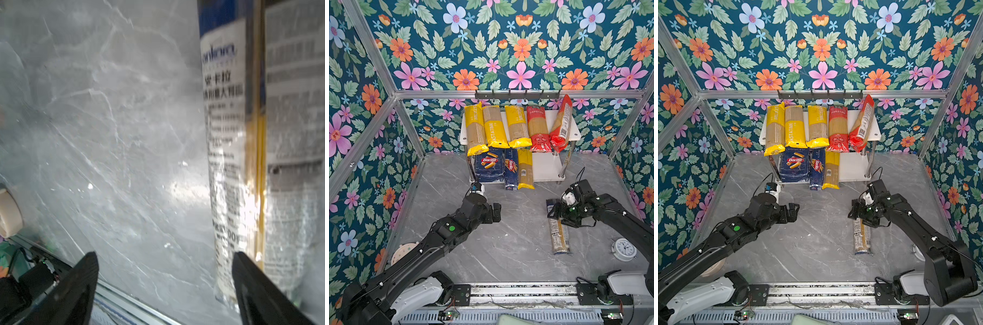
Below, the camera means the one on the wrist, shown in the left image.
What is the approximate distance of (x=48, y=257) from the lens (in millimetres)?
477

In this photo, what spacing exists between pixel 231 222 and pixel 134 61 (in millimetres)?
170

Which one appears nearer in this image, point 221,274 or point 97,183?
point 221,274

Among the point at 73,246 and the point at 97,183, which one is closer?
the point at 97,183

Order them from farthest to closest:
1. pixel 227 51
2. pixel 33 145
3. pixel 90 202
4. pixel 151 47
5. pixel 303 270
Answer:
pixel 33 145
pixel 90 202
pixel 151 47
pixel 303 270
pixel 227 51

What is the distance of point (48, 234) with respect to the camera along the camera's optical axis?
452 millimetres

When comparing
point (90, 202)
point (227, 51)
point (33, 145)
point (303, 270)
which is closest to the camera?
point (227, 51)

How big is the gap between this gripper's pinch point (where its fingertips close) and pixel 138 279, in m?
0.247

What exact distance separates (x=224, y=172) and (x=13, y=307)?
1.607 ft

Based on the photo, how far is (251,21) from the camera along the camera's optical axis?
104 mm

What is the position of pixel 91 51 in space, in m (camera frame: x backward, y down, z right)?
(-0.211, -0.123, -0.083)

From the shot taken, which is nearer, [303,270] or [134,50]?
[303,270]

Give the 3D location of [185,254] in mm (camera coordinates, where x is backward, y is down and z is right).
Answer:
(-230, 107, 29)

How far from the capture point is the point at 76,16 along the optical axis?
20.7cm

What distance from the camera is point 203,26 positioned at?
125 mm

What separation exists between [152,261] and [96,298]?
0.766 feet

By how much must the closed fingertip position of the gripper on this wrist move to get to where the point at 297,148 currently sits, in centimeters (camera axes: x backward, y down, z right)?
(-1.5, -5.6, 8.3)

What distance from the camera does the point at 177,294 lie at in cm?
26.1

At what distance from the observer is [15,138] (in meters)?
0.389

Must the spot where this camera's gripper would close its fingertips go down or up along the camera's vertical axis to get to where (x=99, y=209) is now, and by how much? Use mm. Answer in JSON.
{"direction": "down", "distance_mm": 24}

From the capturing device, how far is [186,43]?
0.155 metres

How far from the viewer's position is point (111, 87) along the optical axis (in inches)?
8.34

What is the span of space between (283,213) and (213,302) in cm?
16.9

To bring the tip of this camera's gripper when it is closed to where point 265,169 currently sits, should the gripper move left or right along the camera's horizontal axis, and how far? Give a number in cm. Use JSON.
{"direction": "right", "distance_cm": 6.8}

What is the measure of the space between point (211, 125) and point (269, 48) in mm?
56

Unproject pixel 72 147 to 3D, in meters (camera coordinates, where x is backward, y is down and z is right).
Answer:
(-0.288, -0.023, -0.141)

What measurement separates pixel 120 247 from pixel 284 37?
12.38 inches
